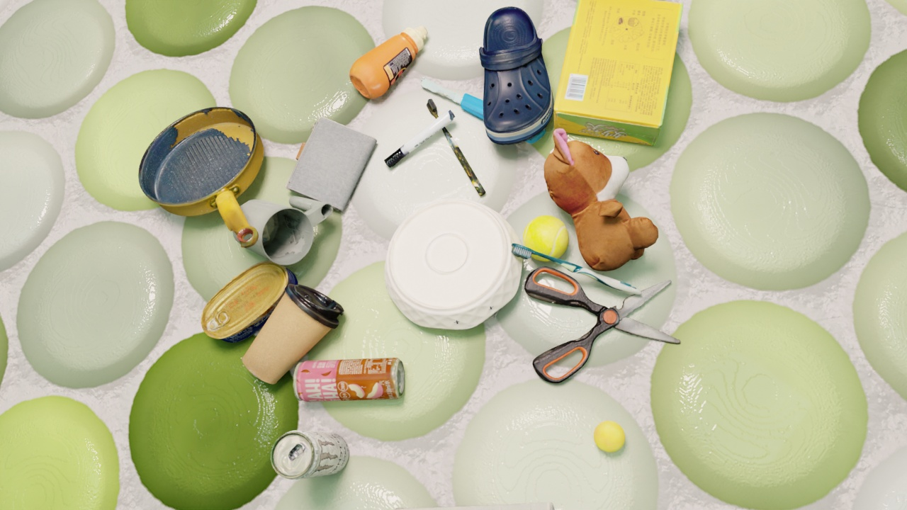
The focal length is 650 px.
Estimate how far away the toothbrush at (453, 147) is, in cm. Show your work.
Opposite edges: (427, 100), (483, 197)
Physical span across the line of sight ≈ 17.4 cm
Span in pixels = sqrt((483 - 427)^2 + (197 - 100)^2) = 112 px
Distance = focal length * physical span / span in pixels = 650 * 17.4 / 112 = 101.0 cm
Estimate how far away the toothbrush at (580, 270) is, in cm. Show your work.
Opposite edges: (512, 248), (641, 293)
Physical span across the line of sight ≈ 18.7 cm
Span in pixels = sqrt((641 - 512)^2 + (293 - 248)^2) = 137 px
Distance = focal length * physical span / span in pixels = 650 * 18.7 / 137 = 88.7 cm
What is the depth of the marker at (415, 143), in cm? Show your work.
Opposite edges: (385, 164), (453, 113)
Physical span across the line of sight ≈ 13.2 cm
Span in pixels = sqrt((453 - 385)^2 + (164 - 113)^2) = 85 px
Distance = focal length * physical span / span in pixels = 650 * 13.2 / 85 = 100.9 cm
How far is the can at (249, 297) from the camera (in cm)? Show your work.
Opposite edges: (210, 337), (285, 267)
Physical span across the line of sight ≈ 15.4 cm
Span in pixels = sqrt((285 - 210)^2 + (337 - 267)^2) = 103 px
Distance = focal length * physical span / span in pixels = 650 * 15.4 / 103 = 97.2 cm
